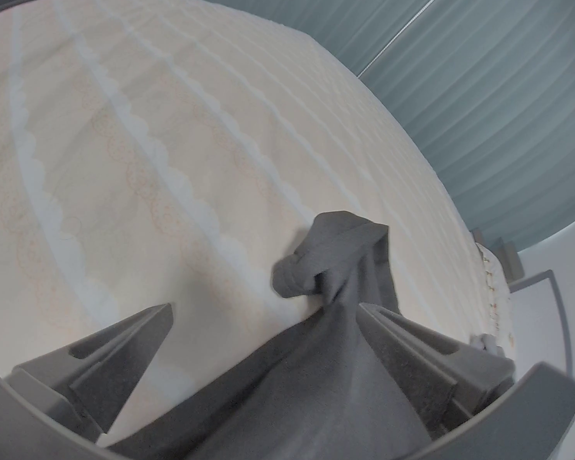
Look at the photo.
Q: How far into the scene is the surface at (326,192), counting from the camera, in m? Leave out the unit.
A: 0.197
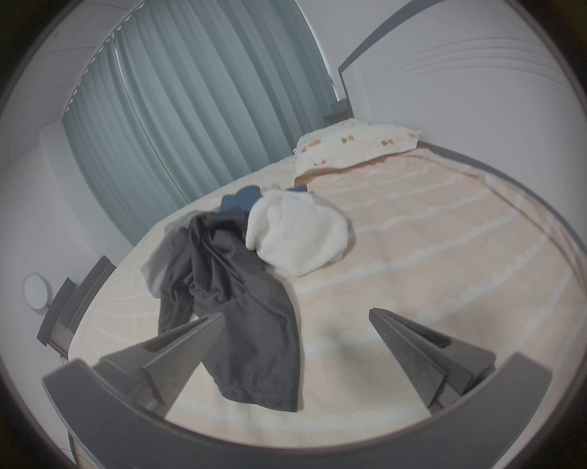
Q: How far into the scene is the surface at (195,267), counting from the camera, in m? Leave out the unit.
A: 0.234
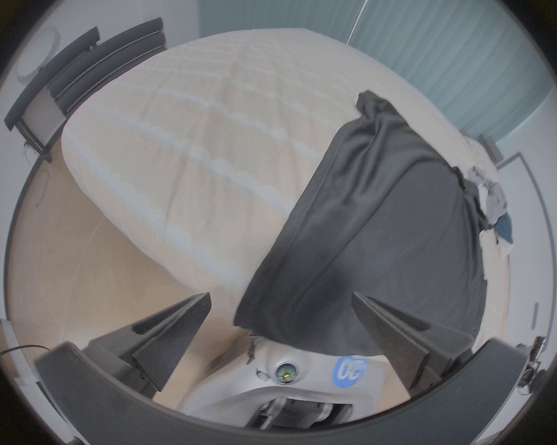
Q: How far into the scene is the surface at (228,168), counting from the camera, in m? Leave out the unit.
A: 0.142
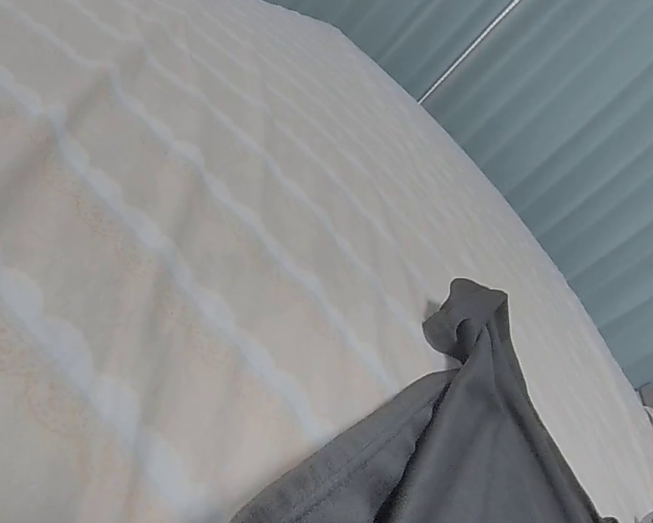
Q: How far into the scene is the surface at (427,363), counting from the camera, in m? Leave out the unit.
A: 0.308
